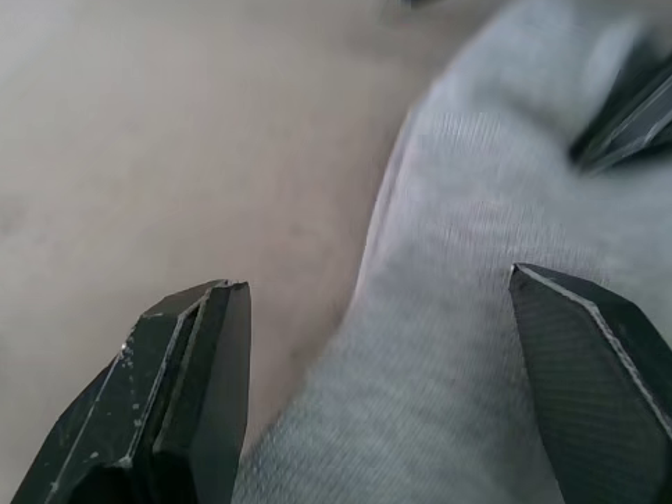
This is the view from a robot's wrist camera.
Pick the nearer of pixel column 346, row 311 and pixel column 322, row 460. Pixel column 322, row 460 is closest.
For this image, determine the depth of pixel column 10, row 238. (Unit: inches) Estimated at 5.5 inches.
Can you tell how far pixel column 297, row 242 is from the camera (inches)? Roughly 5.2 inches.
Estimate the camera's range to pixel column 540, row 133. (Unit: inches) The depth is 5.1 inches.
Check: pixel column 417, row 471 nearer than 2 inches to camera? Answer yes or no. No.
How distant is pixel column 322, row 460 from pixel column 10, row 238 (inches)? Straight line: 4.2 inches.
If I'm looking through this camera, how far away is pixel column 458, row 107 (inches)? About 5.2 inches from the camera.
